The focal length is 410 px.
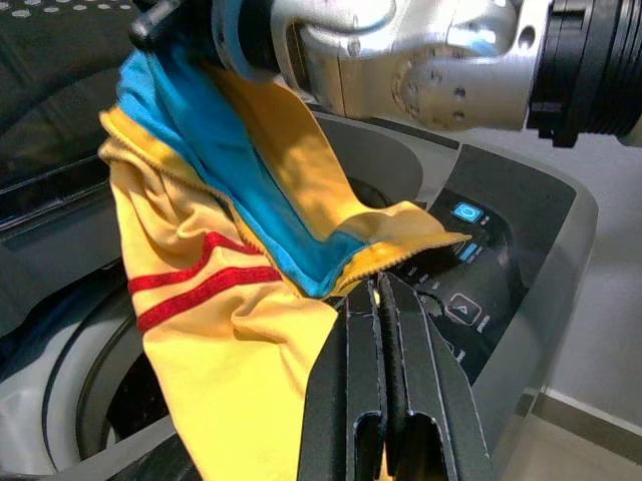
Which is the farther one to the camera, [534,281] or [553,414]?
[553,414]

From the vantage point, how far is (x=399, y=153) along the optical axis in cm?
40.0

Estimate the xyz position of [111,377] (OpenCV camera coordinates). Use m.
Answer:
(-0.230, 0.151, 0.432)

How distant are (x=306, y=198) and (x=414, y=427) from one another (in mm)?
203

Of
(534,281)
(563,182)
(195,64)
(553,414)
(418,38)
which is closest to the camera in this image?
(418,38)

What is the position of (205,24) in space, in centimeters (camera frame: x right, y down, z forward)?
(-5.7, -10.2, 19.3)

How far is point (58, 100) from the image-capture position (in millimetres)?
372

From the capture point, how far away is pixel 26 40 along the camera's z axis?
343mm

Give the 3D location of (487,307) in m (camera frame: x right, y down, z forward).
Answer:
(0.090, 0.039, 0.225)

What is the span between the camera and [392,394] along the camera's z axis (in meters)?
0.072

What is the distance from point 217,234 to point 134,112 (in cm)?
8.0

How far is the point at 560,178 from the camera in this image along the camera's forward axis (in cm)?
32.8

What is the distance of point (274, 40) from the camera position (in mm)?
171

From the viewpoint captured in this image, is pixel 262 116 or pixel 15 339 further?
pixel 15 339

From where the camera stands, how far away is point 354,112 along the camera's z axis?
18.6cm

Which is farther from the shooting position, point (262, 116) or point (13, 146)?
point (13, 146)

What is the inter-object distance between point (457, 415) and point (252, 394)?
0.119 meters

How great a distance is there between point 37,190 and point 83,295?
0.121 m

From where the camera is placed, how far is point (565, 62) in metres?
0.149

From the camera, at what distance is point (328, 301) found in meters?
0.227

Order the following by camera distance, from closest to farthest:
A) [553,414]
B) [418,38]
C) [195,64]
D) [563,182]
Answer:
[418,38]
[195,64]
[563,182]
[553,414]

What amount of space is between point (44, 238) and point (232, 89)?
0.248 meters

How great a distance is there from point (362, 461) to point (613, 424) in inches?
40.19
